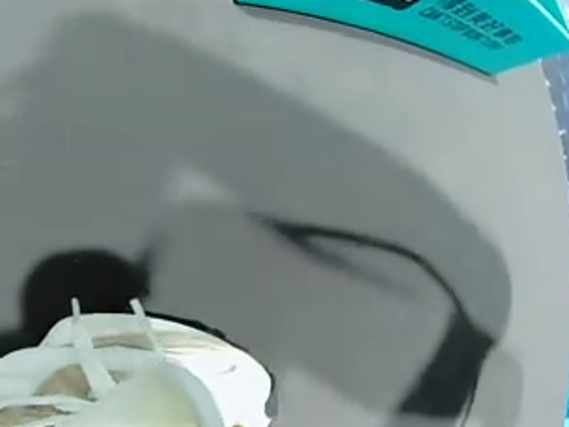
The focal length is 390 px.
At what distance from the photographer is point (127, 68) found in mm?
224

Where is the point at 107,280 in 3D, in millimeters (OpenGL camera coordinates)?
(-98, -35, -202)

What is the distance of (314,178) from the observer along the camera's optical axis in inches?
11.08

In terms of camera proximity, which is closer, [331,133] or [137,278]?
[137,278]

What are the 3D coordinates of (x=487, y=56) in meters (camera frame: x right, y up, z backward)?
(0.238, 0.189, -0.391)

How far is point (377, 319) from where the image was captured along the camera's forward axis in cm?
29.7

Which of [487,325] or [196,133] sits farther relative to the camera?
[487,325]

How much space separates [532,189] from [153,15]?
50.3cm

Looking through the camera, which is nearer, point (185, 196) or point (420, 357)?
point (185, 196)

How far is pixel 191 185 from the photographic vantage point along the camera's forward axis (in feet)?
0.77

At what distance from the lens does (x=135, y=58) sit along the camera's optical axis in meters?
0.23

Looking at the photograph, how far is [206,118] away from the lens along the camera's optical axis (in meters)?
0.25

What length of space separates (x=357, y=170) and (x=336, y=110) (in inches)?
1.92

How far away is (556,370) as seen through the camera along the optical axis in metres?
0.51

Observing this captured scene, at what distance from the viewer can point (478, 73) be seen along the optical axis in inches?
17.25

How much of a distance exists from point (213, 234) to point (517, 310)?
1.311 ft

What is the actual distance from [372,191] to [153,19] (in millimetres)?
204

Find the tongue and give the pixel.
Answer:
(157, 398)
